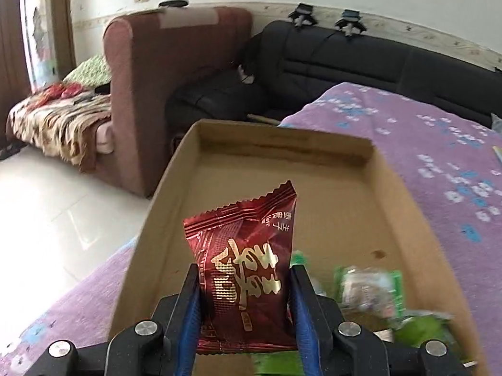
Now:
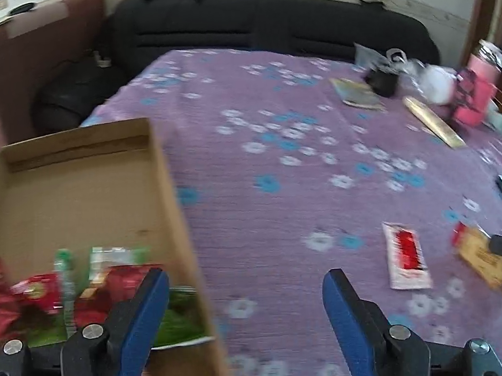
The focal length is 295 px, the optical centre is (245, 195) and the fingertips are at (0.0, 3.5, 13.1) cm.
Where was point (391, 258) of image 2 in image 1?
out of view
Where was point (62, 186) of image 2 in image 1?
[273, 183]
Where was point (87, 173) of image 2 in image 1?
[301, 178]
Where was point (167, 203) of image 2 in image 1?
[403, 229]
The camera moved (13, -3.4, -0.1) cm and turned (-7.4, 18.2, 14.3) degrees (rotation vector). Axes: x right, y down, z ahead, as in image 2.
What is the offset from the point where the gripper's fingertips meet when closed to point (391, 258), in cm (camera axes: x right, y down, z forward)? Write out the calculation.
In image 1: out of view, so can't triangulate
Depth ≈ 23.8 cm
Right of the camera ≈ 13.2 cm
Down from the camera ≈ 5.7 cm
From the fingertips = (right, down, depth) - fingertips = (13.2, 5.7, 23.8) - (0.0, 3.5, 13.1) = (13.2, 2.2, 10.7) cm
If I closed now, would that point be between the fingertips? no
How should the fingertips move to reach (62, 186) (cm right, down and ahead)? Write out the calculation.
In image 1: (273, 183)
Lens distortion: too large to triangulate
Depth ≈ 27.7 cm
Right of the camera ≈ -19.9 cm
Down from the camera ≈ -1.0 cm
From the fingertips = (right, down, depth) - fingertips = (-19.9, -1.0, 27.7) - (0.0, 3.5, 13.1) = (-19.9, -4.5, 14.6) cm
If I closed now, would that point be between the fingertips? no
